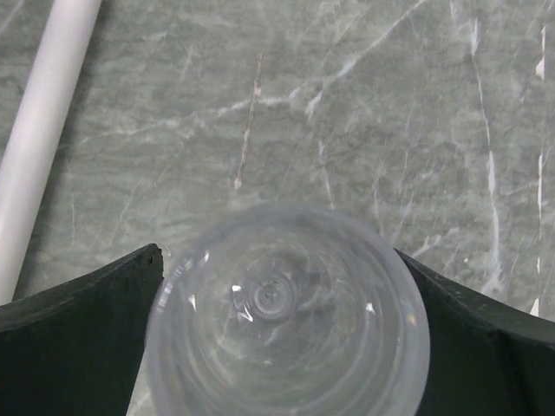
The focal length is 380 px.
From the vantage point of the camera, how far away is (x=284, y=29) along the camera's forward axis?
0.280 metres

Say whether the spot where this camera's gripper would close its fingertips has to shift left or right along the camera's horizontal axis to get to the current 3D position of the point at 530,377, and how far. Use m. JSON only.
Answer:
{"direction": "right", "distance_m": 0.043}

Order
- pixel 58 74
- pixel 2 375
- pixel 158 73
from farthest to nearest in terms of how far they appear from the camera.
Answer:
pixel 158 73
pixel 58 74
pixel 2 375

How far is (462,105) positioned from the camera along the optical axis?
0.926 ft

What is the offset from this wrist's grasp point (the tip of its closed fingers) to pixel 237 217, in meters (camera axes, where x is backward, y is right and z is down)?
(-0.107, -0.025, -0.012)

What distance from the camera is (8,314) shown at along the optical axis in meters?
0.082

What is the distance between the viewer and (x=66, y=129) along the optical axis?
257 millimetres

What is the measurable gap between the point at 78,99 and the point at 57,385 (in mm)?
229

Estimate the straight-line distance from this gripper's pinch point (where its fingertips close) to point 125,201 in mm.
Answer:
145

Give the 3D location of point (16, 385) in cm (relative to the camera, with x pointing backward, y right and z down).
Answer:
(-7.1, -4.9, 3.3)

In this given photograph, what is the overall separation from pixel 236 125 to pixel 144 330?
0.170 meters

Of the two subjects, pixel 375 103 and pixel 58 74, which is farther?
pixel 375 103

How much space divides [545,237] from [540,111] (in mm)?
99

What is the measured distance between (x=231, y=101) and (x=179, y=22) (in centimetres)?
7.2

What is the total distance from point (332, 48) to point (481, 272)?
0.198m

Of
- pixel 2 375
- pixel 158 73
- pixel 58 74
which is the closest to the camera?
pixel 2 375

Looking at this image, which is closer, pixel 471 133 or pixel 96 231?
pixel 96 231

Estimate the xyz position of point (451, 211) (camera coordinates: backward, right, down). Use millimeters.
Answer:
(-268, 127, 3)

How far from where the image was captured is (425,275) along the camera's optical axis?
0.353ft

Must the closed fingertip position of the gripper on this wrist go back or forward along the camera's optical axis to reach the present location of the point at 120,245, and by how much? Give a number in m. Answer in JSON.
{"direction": "forward", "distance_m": 0.099}

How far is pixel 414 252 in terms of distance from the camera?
0.860ft

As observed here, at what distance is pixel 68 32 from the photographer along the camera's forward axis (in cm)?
24.4

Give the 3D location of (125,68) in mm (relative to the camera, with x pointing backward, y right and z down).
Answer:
(-267, -107, -98)

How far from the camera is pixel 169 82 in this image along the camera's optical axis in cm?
26.7

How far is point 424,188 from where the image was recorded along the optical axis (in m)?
0.270

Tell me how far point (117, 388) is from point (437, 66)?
294 millimetres
